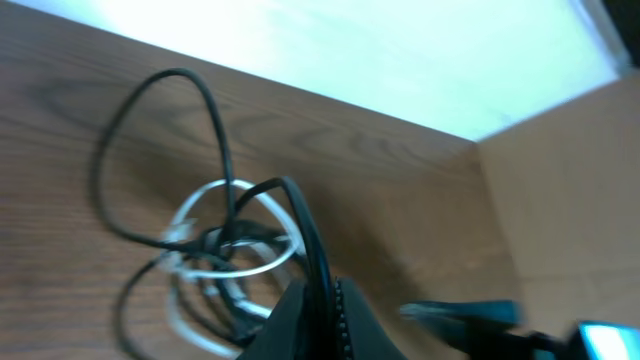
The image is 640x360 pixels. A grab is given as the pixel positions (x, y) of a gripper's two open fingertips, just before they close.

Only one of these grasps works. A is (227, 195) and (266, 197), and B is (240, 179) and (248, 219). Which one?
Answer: B

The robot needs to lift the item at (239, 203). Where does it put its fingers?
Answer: [[230, 179], [253, 206]]

